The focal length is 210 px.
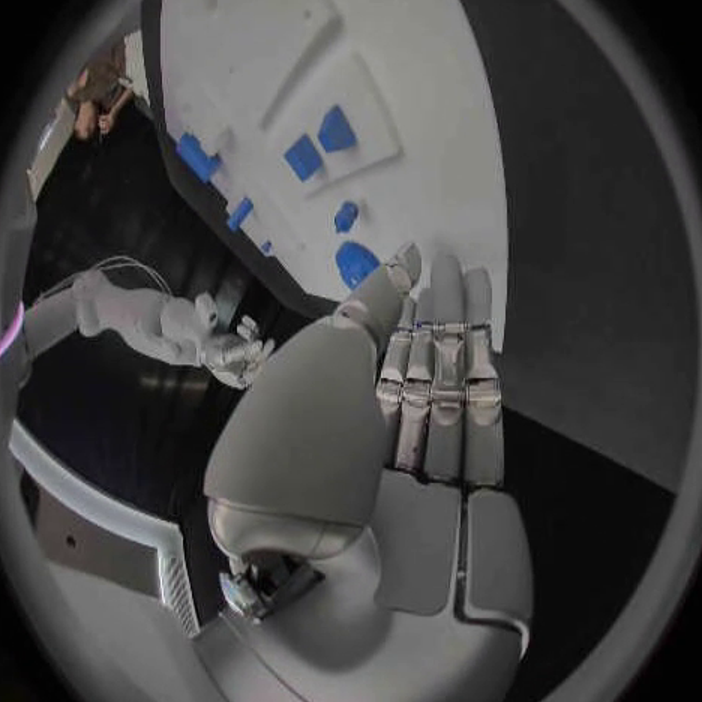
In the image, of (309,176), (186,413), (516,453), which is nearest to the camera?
(309,176)

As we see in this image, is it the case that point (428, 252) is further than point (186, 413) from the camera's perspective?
No

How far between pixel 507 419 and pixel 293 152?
2.386 feet

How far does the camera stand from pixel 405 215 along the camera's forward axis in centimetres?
13.2

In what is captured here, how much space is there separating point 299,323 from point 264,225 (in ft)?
3.13

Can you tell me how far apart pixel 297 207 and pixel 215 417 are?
1451mm

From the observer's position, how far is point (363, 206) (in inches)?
5.86

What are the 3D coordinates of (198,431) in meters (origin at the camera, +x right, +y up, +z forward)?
(-1.129, -0.477, 1.236)

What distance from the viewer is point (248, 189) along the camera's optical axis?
208 mm

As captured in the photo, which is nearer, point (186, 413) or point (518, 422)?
point (518, 422)

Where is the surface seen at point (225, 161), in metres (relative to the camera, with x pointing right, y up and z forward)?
(-0.157, 0.188, 0.185)

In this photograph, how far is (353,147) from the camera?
9.9 cm

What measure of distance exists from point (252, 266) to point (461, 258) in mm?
664

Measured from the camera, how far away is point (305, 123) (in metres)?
0.10

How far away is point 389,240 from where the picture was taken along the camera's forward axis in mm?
166

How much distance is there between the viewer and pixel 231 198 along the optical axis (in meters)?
0.26

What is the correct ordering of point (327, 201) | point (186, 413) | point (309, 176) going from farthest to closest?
point (186, 413)
point (327, 201)
point (309, 176)

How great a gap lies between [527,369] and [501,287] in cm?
12.9

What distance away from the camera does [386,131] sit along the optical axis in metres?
0.08

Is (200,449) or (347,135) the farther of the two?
(200,449)

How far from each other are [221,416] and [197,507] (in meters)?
0.57

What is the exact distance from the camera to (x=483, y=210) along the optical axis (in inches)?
3.59

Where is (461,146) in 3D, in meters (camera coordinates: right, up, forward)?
(0.053, 0.079, 0.071)
